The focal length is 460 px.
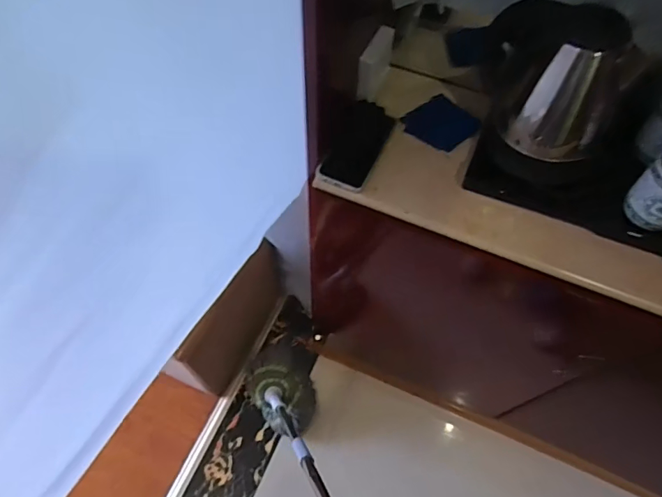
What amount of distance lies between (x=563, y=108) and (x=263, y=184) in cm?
44.6

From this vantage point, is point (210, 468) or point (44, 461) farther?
point (210, 468)

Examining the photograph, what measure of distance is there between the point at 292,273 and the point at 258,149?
0.853 meters

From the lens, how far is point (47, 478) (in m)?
0.506

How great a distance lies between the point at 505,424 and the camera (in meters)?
1.530

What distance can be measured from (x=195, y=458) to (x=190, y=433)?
0.136 meters

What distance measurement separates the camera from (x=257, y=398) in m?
1.398

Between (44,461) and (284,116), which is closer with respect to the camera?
(44,461)

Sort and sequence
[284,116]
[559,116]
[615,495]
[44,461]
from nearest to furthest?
[44,461] → [559,116] → [284,116] → [615,495]

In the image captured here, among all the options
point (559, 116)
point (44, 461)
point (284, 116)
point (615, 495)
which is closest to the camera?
point (44, 461)

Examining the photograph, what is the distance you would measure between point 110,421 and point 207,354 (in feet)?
2.680

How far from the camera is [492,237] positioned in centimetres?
66.8

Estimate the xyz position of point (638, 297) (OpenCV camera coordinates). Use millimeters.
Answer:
(427, 67, 636)

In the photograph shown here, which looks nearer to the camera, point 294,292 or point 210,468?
point 210,468

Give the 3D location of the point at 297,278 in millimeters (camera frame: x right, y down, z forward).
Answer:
(-114, 101, 1556)

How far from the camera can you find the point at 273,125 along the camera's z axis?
0.745 metres

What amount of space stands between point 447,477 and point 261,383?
640 millimetres

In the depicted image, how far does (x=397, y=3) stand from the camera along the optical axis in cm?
72.1

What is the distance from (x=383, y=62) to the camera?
0.743 meters

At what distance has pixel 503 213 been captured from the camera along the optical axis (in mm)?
687

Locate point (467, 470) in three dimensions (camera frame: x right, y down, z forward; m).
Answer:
(0.419, 0.682, 1.407)

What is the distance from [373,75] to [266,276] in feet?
2.983

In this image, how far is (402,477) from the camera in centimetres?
140.8
